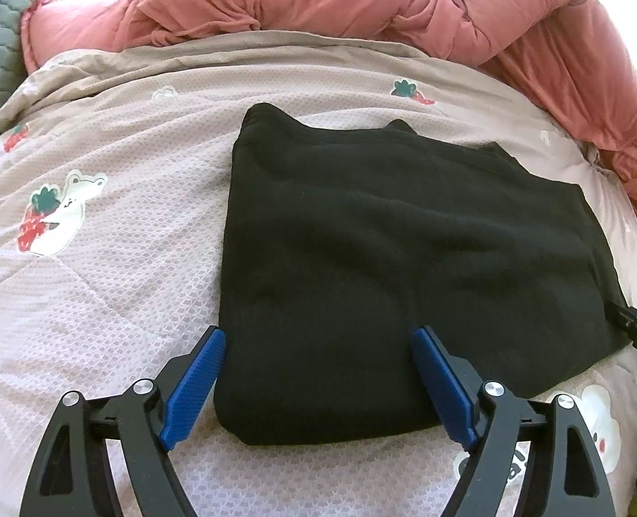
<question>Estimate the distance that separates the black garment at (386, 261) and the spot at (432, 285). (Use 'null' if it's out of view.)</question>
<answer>2.7 cm</answer>
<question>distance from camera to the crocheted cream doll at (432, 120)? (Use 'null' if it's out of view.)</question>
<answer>null</answer>
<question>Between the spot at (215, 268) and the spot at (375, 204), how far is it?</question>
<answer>9.6 cm</answer>
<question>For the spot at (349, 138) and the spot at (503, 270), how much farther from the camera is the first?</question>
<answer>6.9 cm</answer>
